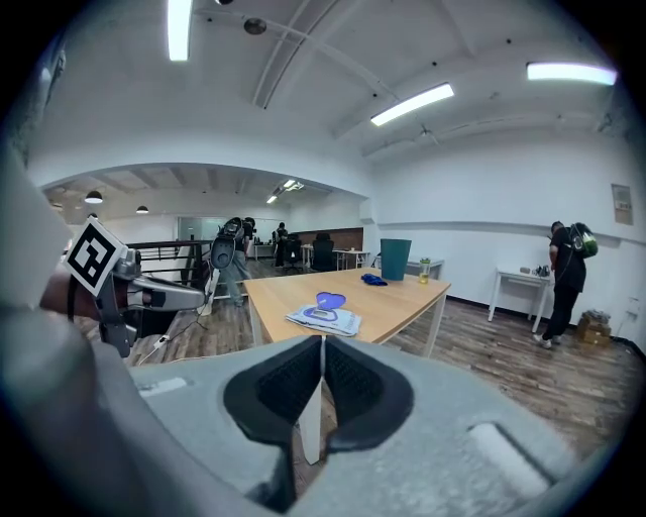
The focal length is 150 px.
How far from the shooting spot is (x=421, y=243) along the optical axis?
9.189 ft

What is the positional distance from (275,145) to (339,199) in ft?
9.502

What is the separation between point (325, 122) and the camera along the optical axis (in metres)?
2.422

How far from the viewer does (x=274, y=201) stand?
17.956 feet

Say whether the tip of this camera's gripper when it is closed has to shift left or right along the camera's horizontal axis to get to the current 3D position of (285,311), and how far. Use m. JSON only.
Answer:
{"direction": "left", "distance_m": 0.137}

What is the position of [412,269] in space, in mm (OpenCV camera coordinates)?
(1554, 173, 2527)

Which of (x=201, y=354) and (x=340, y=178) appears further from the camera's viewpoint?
(x=340, y=178)

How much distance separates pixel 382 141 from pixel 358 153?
620 millimetres

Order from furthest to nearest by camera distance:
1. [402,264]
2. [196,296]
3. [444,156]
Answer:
[444,156] → [402,264] → [196,296]

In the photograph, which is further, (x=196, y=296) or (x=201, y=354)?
(x=201, y=354)

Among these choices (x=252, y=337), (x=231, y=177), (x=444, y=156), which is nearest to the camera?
(x=252, y=337)

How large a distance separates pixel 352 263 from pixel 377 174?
2456mm

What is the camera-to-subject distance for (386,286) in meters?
0.854

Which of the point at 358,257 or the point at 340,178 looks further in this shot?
the point at 358,257

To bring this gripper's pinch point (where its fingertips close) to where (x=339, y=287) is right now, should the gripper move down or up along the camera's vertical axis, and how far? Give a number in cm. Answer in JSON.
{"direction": "down", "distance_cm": 9.9}

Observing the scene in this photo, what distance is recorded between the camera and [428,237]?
2.663 meters

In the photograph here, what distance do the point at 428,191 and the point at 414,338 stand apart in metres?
2.677

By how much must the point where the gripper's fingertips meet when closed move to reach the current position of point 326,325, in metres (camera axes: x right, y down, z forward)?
(0.008, 0.127, 0.287)

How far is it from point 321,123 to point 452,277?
3.891 m

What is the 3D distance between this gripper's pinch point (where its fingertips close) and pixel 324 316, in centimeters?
34.4

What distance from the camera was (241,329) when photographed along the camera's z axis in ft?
5.004

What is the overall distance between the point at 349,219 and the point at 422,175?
2.311m

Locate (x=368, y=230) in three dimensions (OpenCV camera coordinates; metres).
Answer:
(1.118, -0.753, 3.855)

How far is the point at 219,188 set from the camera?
444.5 centimetres

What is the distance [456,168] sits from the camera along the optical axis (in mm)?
1979

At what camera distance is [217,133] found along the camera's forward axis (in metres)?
1.573

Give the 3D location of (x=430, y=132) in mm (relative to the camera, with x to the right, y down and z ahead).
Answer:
(1735, -2111, 1787)
